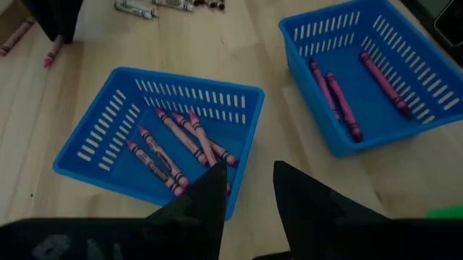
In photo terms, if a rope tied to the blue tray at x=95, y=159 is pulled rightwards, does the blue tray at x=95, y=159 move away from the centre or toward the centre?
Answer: Toward the centre.
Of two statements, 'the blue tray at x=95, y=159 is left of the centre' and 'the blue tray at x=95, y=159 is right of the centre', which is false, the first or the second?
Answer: The second.
